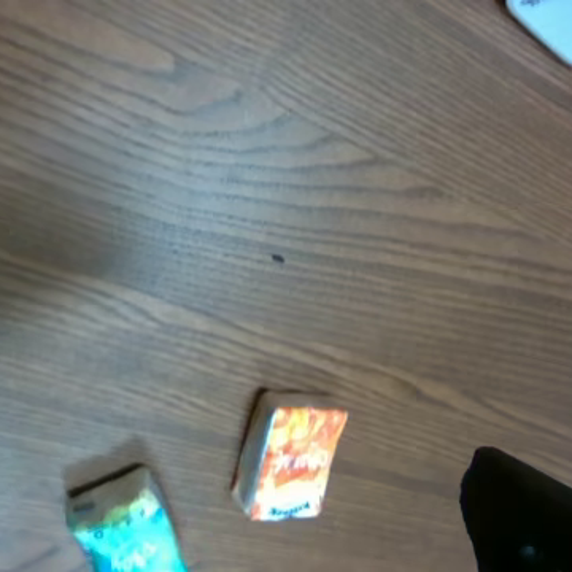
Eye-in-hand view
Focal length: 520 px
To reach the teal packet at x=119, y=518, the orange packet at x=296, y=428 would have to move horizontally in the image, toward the left.
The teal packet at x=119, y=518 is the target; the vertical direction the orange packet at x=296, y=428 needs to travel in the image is down.
